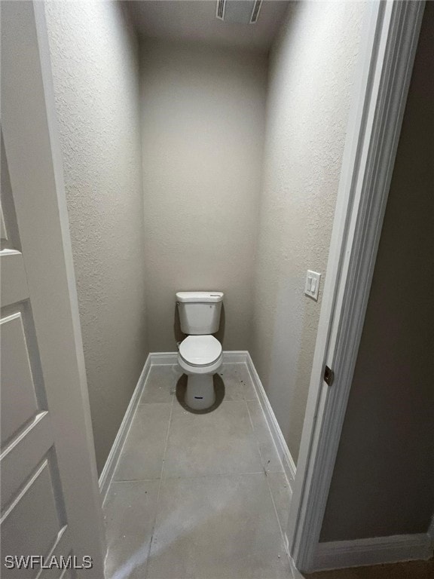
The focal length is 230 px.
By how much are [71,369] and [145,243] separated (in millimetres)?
1379

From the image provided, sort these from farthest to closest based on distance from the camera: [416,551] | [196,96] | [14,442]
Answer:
[196,96], [416,551], [14,442]

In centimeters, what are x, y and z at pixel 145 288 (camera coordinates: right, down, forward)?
(-62, -1, 194)

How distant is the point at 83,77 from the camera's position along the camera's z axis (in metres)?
0.86

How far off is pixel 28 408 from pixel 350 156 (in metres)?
1.00

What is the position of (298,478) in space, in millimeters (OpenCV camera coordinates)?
(303, 699, 840)

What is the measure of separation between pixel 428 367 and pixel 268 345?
0.94 metres

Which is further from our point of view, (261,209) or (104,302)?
(261,209)

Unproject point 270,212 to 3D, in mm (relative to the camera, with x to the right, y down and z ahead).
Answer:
(374, -544, 1598)

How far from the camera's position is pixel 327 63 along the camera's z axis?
88cm

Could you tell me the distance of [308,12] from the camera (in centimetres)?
103

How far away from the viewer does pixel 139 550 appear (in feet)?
3.02

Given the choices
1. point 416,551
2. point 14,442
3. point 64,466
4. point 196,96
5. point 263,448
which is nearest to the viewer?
point 14,442

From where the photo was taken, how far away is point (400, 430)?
0.76m

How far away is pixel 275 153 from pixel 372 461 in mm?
1667

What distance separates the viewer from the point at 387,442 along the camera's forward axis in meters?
0.77

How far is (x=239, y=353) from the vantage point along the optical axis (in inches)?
86.3

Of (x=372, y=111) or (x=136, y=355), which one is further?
(x=136, y=355)

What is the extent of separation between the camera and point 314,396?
75cm

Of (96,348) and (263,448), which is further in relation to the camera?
(263,448)

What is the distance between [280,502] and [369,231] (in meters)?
1.29

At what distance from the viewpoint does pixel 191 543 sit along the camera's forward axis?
947 mm

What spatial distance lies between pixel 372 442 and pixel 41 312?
3.54ft
